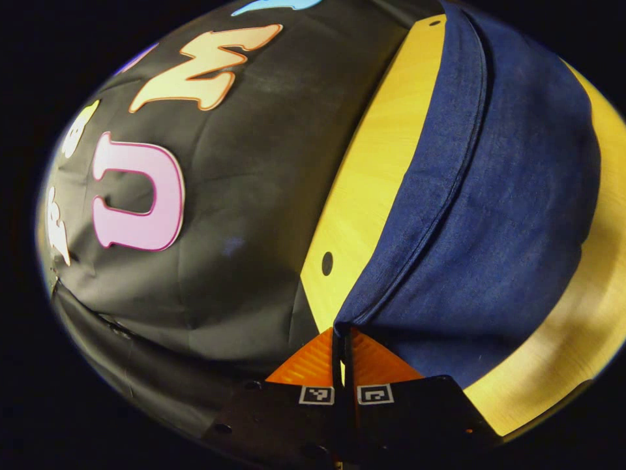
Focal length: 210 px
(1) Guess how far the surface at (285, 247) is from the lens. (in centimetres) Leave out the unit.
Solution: 53.8
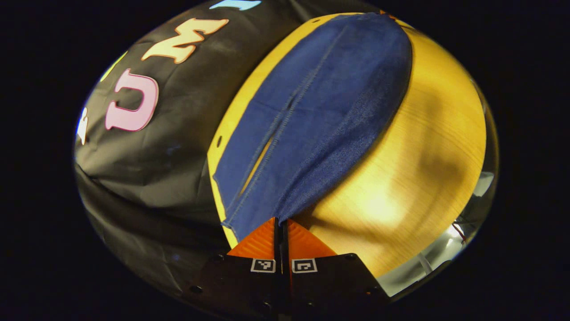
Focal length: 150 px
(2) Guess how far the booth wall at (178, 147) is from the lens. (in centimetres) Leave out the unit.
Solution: 53.8
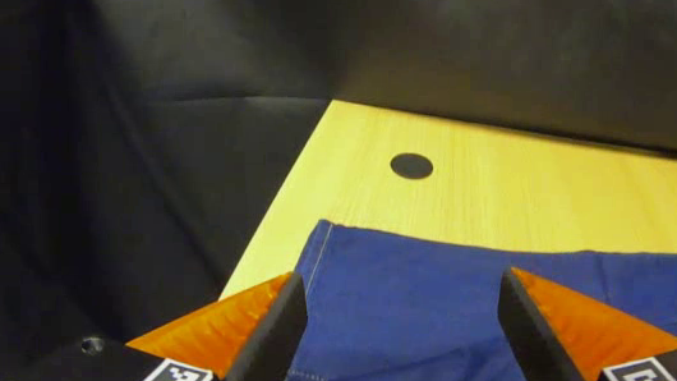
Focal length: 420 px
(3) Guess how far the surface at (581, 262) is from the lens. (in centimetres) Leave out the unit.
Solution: 36.5
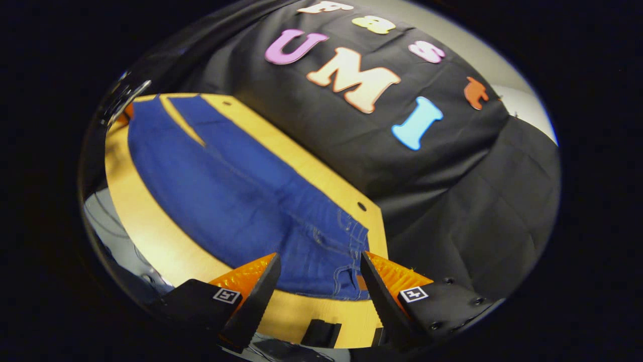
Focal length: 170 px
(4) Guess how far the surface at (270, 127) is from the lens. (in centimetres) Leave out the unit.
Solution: 70.0
